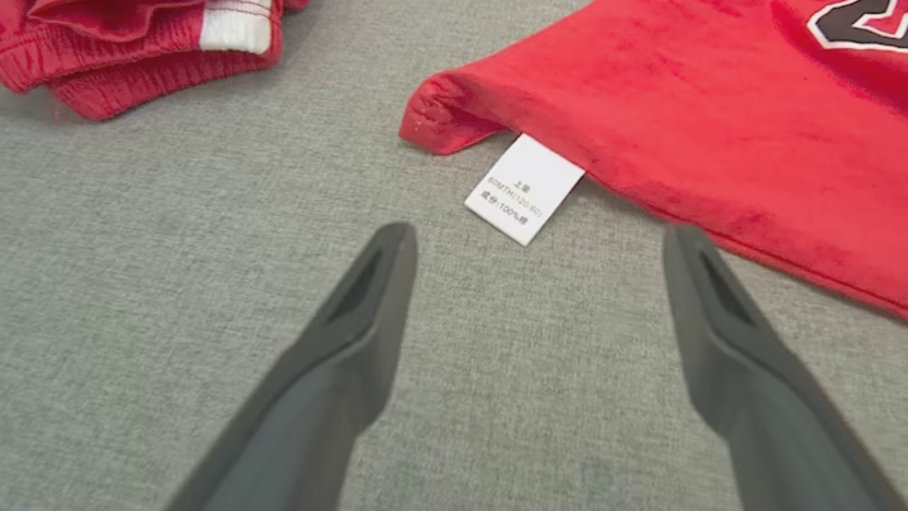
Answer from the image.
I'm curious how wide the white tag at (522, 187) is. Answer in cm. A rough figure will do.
3 cm
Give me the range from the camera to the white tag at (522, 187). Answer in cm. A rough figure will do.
20 cm
